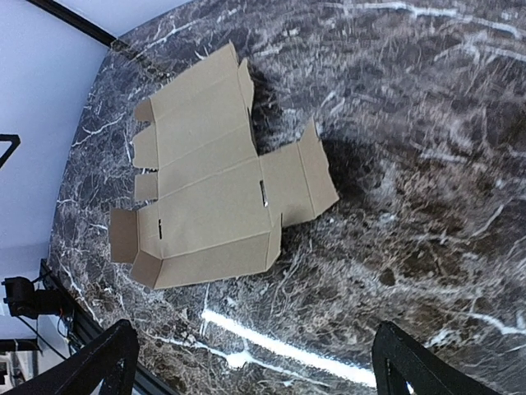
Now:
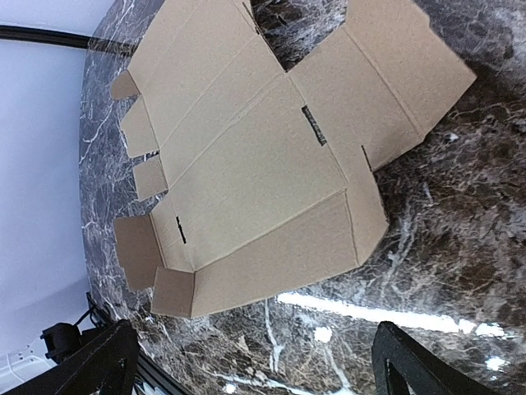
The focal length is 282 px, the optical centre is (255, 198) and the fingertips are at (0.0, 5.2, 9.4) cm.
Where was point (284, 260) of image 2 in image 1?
[226, 261]
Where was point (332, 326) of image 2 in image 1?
[245, 307]
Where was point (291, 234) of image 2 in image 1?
[234, 249]
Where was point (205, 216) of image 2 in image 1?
[181, 225]
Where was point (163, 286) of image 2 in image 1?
[140, 263]
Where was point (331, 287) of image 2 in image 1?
[249, 284]
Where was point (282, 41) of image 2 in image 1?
[262, 135]
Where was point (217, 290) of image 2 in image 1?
[177, 273]
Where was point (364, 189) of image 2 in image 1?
[277, 235]
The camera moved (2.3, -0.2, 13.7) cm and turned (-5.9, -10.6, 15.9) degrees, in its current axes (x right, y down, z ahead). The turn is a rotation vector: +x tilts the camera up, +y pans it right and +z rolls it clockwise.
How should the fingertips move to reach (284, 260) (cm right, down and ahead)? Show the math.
Same point in image 1: (226, 261)
Lens distortion: small
Corrected for the turn = (226, 261) rotated by (5.9, 10.6, -15.9) degrees = (292, 230)
Shift in y = 230 - 260 = -30 px
Pixels from centre = 230 - 198 = 32 px
Depth = (focal length * move down - pixels from centre * move ahead) / shift = (282 * (-0.2) - 32 * 13.7) / (-30) = (-56.4 - 438.4) / (-30) = -494.8 / (-30) = 16.5 cm
Right of the camera = (x - centre x) * depth / focal length = (284 - 255) * 16.5 / 282 = 1.7 cm
Down from the camera = (y - centre y) * depth / focal length = (260 - 198) * 16.5 / 282 = 3.6 cm
From the fingertips = (right, down, depth) - fingertips = (1.7, 3.6, 16.5) - (0.0, 5.2, 9.4) = (1.7, -1.6, 7.1) cm
Would the fingertips close on that exact spot? no
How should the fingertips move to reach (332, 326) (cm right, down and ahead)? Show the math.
Same point in image 1: (245, 307)
Lens distortion: large, but it has little effect on this depth
Corrected for the turn = (245, 307) rotated by (5.9, 10.6, -15.9) degrees = (322, 268)
Shift in y = 268 - 326 = -58 px
Pixels from centre = 268 - 198 = 70 px
Depth = (focal length * move down - pixels from centre * move ahead) / shift = (282 * (-0.2) - 70 * 13.7) / (-58) = (-56.4 - 959) / (-58) = -1015.4 / (-58) = 17.5 cm
Right of the camera: about 5.3 cm
Down from the camera: about 8.8 cm
From the fingertips = (right, down, depth) - fingertips = (5.3, 8.8, 17.5) - (0.0, 5.2, 9.4) = (5.3, 3.6, 8.1) cm
Would the fingertips close on that exact spot? no
